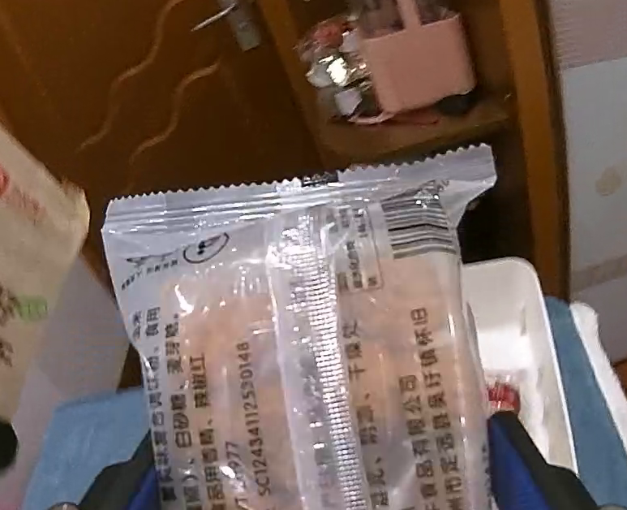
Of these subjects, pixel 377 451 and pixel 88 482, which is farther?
pixel 88 482

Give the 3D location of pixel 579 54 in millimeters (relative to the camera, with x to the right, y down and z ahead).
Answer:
(382, -298, 607)

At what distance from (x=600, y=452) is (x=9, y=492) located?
1188mm

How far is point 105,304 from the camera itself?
159.2 centimetres

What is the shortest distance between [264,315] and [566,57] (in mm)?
702

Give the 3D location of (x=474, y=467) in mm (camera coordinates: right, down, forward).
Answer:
(30, 39, 83)

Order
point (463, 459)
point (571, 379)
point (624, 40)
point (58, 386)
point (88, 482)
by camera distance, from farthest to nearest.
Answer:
point (58, 386)
point (624, 40)
point (88, 482)
point (571, 379)
point (463, 459)

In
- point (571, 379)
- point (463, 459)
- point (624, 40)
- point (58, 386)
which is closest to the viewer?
point (463, 459)

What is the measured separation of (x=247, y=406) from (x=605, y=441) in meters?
0.374

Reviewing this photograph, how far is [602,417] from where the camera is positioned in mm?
354

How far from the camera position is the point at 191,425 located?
0.301 feet

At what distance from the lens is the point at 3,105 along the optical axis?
1224mm

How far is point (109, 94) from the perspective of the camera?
123.8cm

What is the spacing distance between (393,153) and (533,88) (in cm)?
24.0

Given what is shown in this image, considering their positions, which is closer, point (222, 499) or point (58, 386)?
point (222, 499)

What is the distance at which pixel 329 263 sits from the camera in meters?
0.098

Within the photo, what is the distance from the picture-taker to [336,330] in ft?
0.303

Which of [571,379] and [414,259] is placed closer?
[414,259]

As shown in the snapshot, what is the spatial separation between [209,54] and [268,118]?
0.239 metres

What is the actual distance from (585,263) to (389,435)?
91.2 cm

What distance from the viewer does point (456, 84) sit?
2.596 ft

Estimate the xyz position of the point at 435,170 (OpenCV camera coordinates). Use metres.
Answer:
(0.028, -0.019, 0.109)

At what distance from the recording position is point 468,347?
0.091 metres
